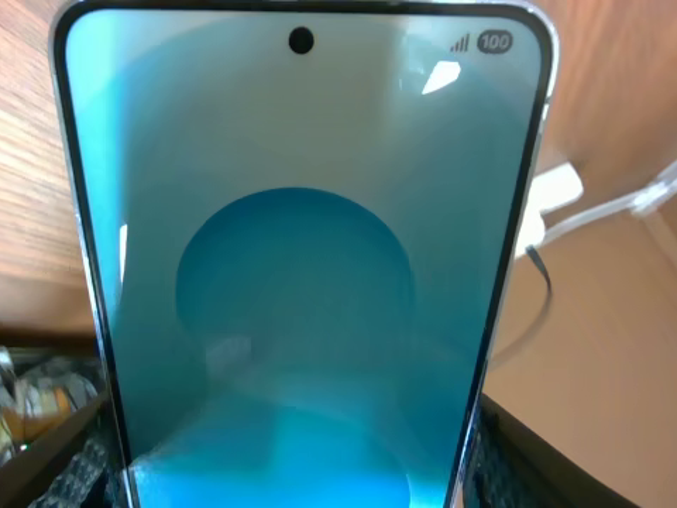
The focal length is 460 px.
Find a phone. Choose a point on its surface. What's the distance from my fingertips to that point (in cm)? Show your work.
Where the fingertips would meet: pixel (292, 417), depth ≈ 9.5 cm
Phone: pixel (301, 136), depth ≈ 6.9 cm
Forward = object depth - fingertip depth = 6.9 - 9.5 = -2.6 cm
Right of the fingertips ≈ 0.2 cm
Down from the fingertips ≈ -5.2 cm
Distance = √(forward² + right² + down²) = √((-2.6)² + 0.2² + (-5.2)²) = 5.8 cm
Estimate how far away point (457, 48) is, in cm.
6.4
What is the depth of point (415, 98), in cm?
6.7
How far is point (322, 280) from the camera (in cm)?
7.8
